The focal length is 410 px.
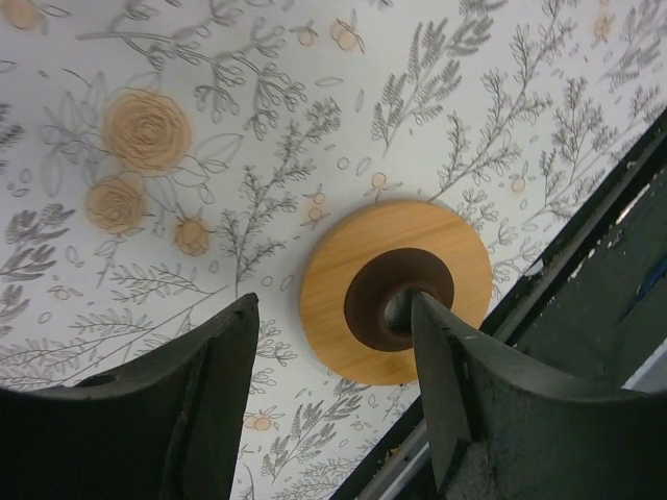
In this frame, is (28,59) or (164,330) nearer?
(28,59)

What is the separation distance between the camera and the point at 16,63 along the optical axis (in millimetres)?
176

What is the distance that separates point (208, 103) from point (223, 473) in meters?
0.163

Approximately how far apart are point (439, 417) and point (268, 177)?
0.489 feet

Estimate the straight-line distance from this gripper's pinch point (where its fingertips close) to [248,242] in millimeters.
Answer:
93

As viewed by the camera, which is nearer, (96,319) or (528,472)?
(528,472)

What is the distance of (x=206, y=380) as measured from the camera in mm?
91

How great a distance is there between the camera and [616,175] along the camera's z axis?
0.861 ft

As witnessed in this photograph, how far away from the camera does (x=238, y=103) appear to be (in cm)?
20.1

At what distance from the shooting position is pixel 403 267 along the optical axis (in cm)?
23.2

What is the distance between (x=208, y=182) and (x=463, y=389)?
167 millimetres

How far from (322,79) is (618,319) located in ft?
0.891

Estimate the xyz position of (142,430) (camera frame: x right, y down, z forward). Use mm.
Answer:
(-30, 28, 62)

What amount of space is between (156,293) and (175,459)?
16.6 centimetres

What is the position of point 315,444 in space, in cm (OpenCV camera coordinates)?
(-1.7, 13.5, 28.3)

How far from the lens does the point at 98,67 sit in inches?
7.21

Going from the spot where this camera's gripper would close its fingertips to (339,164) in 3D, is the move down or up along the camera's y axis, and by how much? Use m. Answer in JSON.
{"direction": "up", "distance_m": 0.067}

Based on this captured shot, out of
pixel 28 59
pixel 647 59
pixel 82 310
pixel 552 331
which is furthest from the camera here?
pixel 552 331

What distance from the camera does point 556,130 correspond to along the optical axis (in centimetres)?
24.2

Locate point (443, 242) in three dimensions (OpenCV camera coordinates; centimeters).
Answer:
(6.0, -0.5, 23.8)

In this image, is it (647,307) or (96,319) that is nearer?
(96,319)

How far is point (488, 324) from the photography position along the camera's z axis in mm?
284

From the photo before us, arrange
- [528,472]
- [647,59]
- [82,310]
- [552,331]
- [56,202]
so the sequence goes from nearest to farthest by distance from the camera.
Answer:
[528,472]
[56,202]
[82,310]
[647,59]
[552,331]

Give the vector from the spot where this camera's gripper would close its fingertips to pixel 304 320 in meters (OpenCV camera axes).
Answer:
(-0.018, 0.020, 0.087)

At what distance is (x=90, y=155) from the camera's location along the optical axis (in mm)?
194

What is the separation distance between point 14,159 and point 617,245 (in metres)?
0.357

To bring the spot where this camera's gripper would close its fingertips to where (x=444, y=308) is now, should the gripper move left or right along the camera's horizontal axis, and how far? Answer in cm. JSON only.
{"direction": "right", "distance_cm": 3.5}
